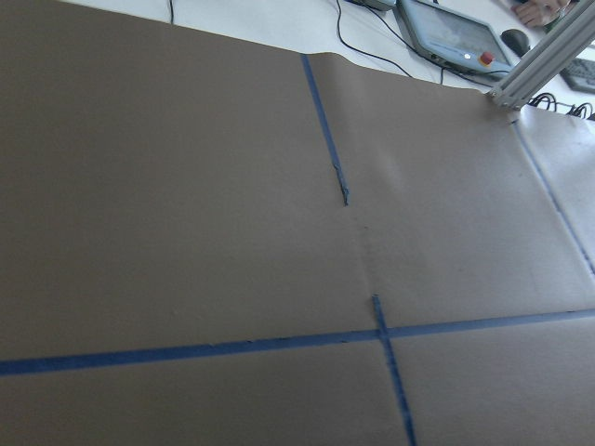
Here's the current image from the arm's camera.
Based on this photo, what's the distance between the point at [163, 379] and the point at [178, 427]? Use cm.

Approx. 3.6 cm.

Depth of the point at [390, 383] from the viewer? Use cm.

Approx. 39.2 cm.

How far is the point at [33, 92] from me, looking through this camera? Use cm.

Approx. 39.5 cm.

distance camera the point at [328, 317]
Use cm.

Approx. 40.1 cm.

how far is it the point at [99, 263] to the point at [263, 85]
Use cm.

Approx. 29.8 cm.

